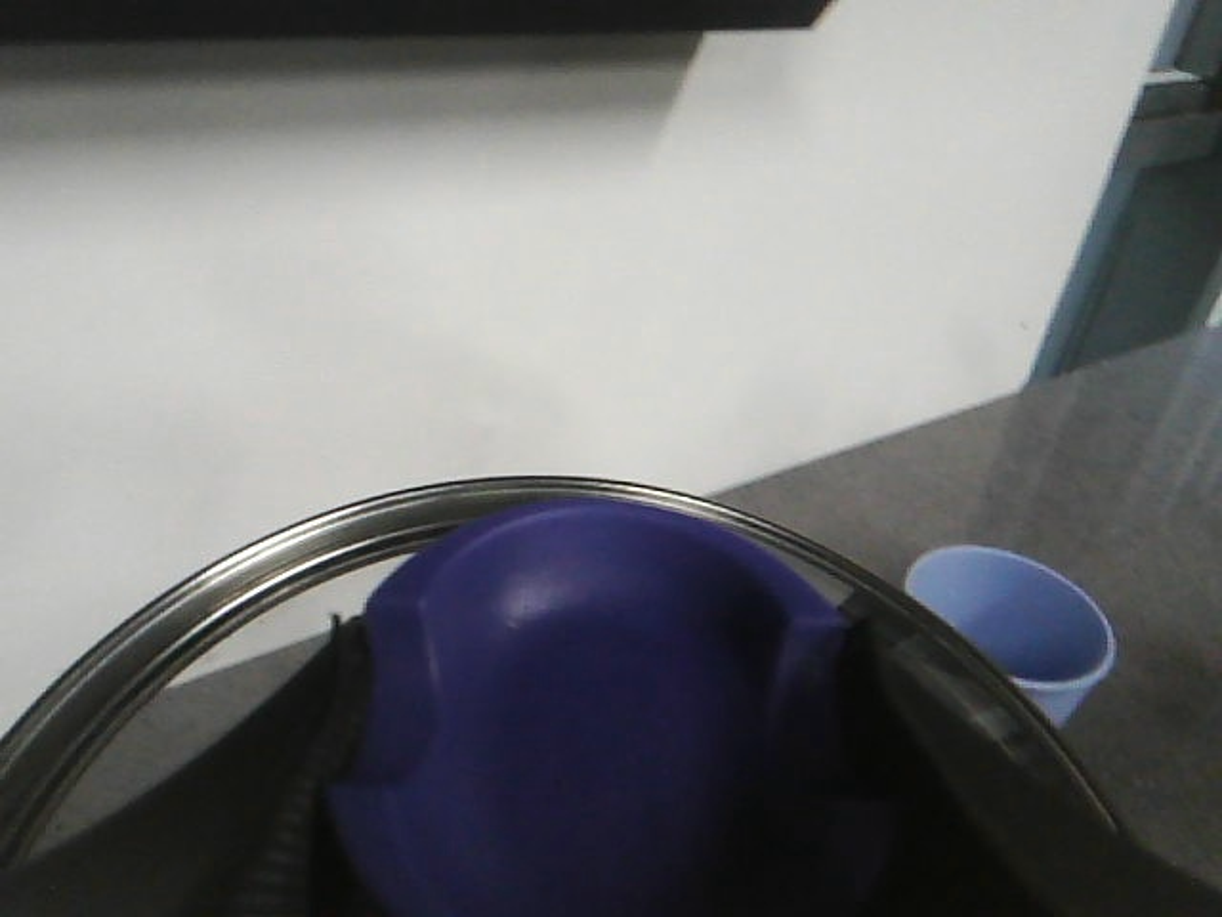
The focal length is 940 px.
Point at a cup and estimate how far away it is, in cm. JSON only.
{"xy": [1024, 616], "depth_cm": 41.6}
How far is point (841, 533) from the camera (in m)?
0.583
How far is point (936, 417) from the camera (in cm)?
72.3
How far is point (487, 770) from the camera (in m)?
0.102
